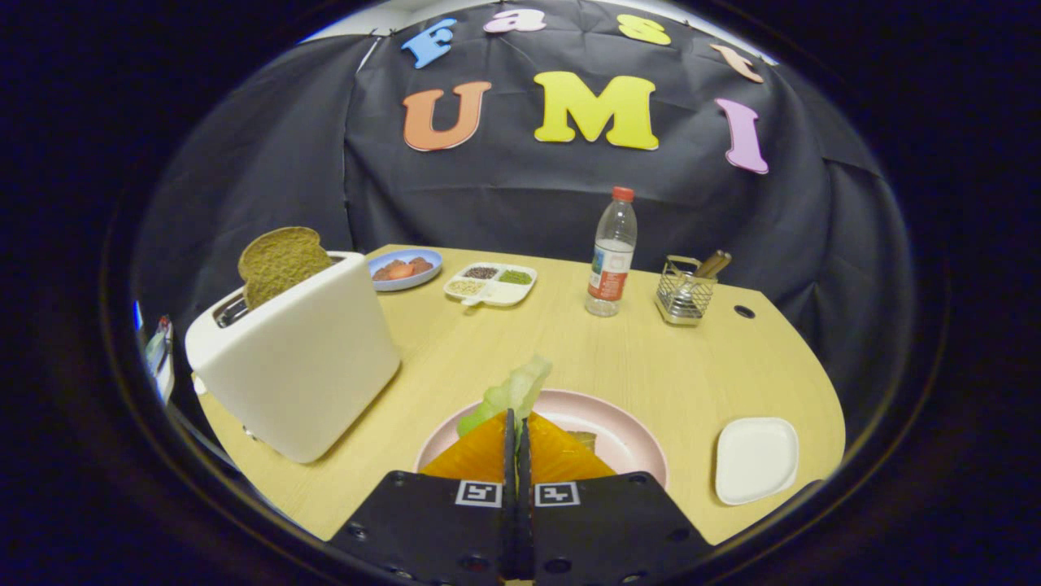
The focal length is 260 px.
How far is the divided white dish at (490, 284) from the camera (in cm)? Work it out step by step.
True span ≈ 17.0 cm
Edge pixels: (447, 283), (533, 285)
Span in pixels = sqrt((533 - 447)^2 + (285 - 283)^2) = 86 px
Depth = focal length * true span / span in pixels = 260 * 17.0 / 86 = 51.4 cm
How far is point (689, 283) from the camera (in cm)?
38.3
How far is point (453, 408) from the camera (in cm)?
25.3
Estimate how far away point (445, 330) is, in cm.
38.3
